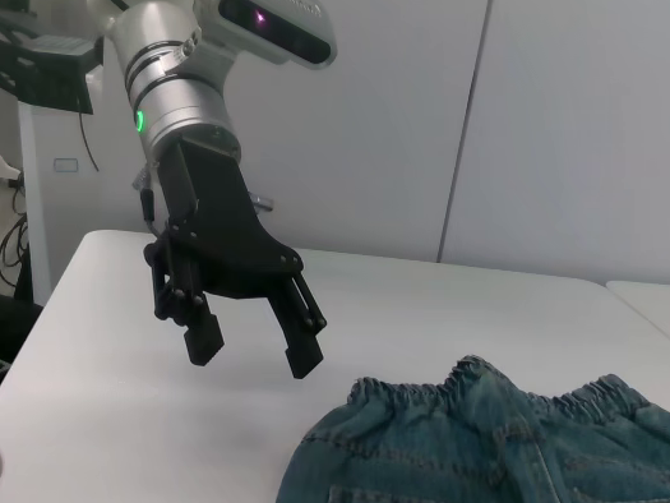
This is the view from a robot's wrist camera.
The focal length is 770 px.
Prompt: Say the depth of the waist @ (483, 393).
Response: Its depth is about 51.9 centimeters.

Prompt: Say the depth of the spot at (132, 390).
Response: Its depth is about 53.7 centimeters.

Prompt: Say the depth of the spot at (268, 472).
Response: Its depth is about 46.8 centimeters.

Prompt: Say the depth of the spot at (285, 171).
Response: Its depth is about 85.8 centimeters.

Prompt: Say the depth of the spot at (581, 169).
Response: Its depth is about 88.1 centimeters.

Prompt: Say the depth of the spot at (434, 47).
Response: Its depth is about 80.9 centimeters.

